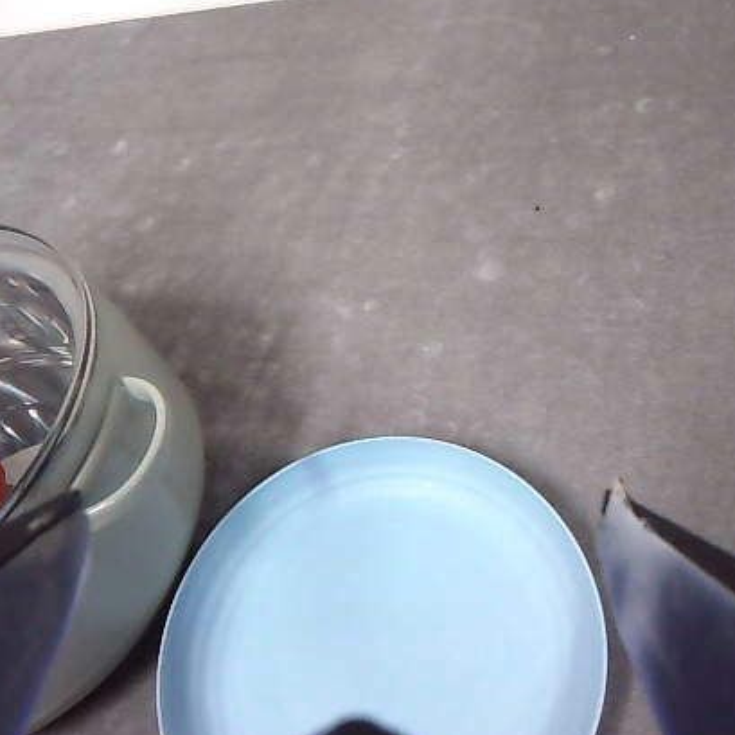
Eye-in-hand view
> Where's the blue plate at (396, 583) relative to the claw, left or right? Tell me briefly.
Right, that's it.
> Measured only along the gripper's pointing direction, how far away from the fingertips is the blue plate at (396, 583)? Tell me briefly.
About 20.5 centimeters along the axis.
